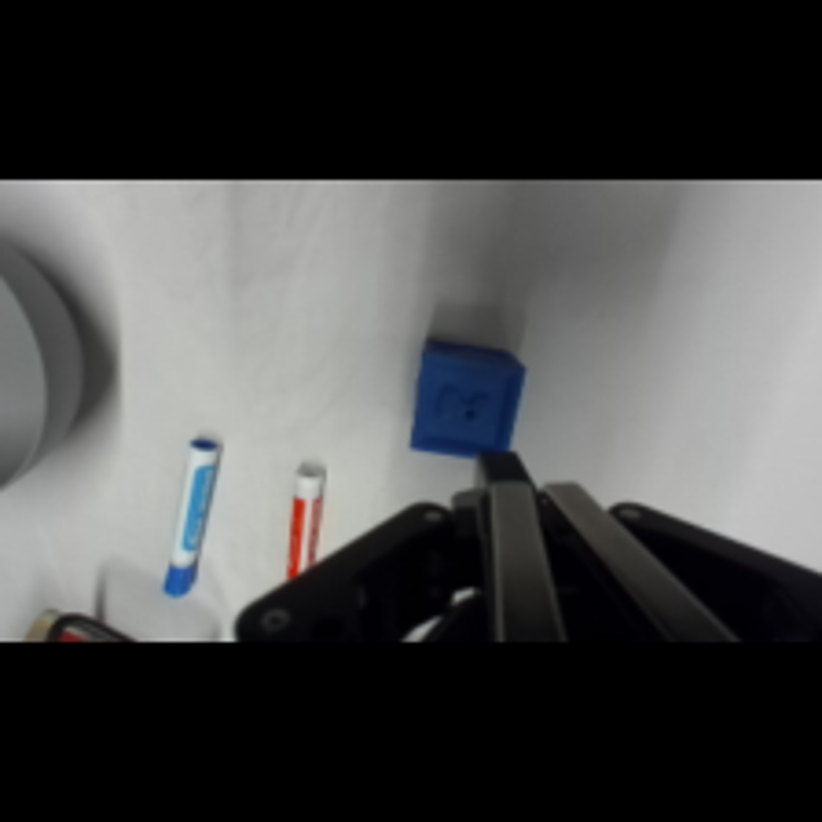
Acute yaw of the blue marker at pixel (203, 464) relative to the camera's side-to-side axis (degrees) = 73
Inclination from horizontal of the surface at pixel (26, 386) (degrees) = 1
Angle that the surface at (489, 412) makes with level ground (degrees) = 1
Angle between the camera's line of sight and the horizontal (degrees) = 75
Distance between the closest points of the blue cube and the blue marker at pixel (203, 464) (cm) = 13
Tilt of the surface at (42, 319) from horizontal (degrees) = 73
